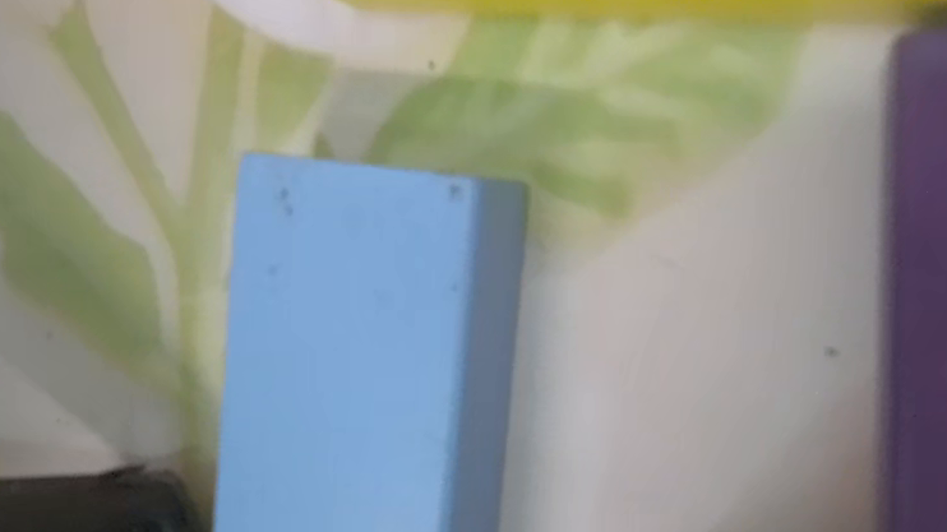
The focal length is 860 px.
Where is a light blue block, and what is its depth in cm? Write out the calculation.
Position in the image: (372, 258)
Opposite edges: (219, 464), (500, 489)
Size in the image = sqrt((500 - 219)**2 + (489 - 464)**2) = 282 px
True size ~ 3.1 cm
Distance = focal length * true size / size in the image = 860 * 3.1 / 282 = 9.5 cm
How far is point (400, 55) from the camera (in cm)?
10.1
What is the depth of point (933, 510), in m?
0.071
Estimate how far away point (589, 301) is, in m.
0.095
